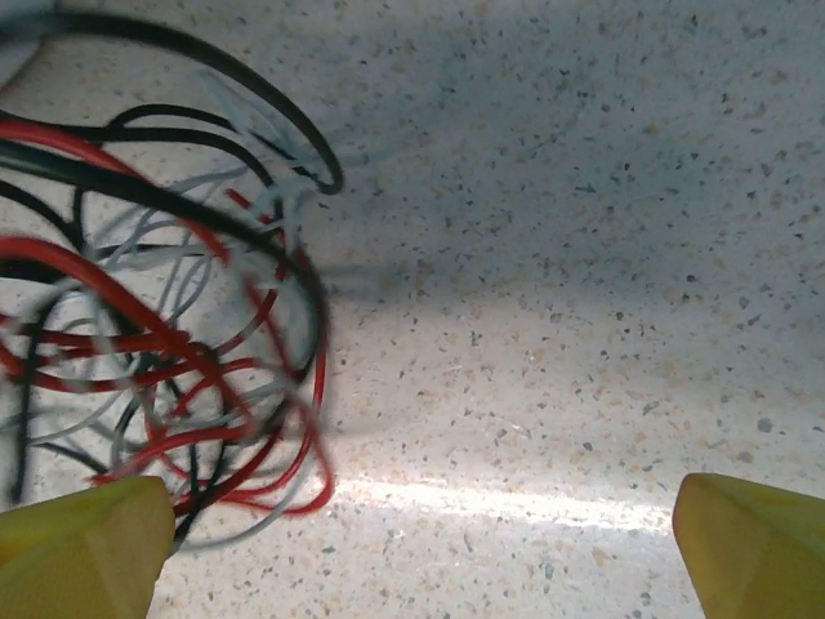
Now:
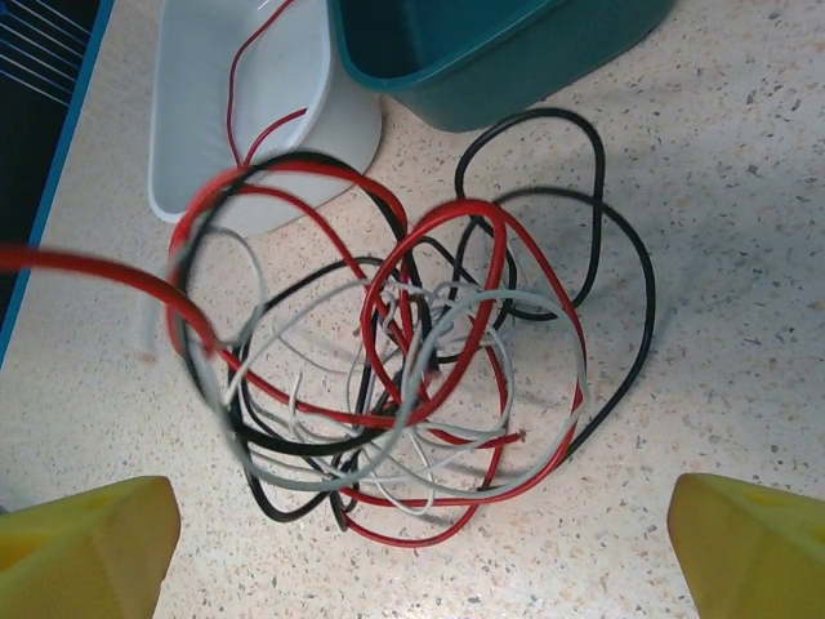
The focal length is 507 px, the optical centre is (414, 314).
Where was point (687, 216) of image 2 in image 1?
[491, 28]
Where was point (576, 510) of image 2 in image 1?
[418, 430]
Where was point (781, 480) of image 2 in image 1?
[629, 351]
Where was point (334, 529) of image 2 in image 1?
hidden
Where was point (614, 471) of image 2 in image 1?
[452, 377]
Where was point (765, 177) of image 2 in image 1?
out of view
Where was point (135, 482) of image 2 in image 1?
on the gripper
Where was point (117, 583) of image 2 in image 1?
on the gripper
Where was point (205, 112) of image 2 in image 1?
out of view
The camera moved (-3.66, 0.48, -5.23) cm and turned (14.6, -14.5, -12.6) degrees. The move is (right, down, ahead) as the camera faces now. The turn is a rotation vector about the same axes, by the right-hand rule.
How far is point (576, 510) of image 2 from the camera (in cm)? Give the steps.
In image 1: (418, 430)
Lens distortion: small
Corrected for the turn = (418, 430) rotated by (-14.6, 14.5, 12.6) degrees = (511, 596)
Parallax in y = 596 - 510 = 86 px
Pixels from centre = 596 - 314 = 282 px
Depth = (focal length * move down - pixels from centre * move ahead) / parallax = (507 * 0.48 - 282 * (-5.23)) / 86 = (243.36 - (-1474.86)) / 86 = 1718.22 / 86 = 20.0 cm
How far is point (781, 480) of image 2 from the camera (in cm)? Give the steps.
In image 1: (629, 351)
Lens distortion: small
Corrected for the turn = (629, 351) rotated by (-14.6, 14.5, 12.6) degrees = (793, 579)
Parallax in y = 579 - 480 = 99 px
Pixels from centre = 579 - 314 = 265 px
Depth = (focal length * move down - pixels from centre * move ahead) / parallax = (507 * 0.48 - 265 * (-5.23)) / 99 = (243.36 - (-1385.95)) / 99 = 1629.31 / 99 = 16.5 cm
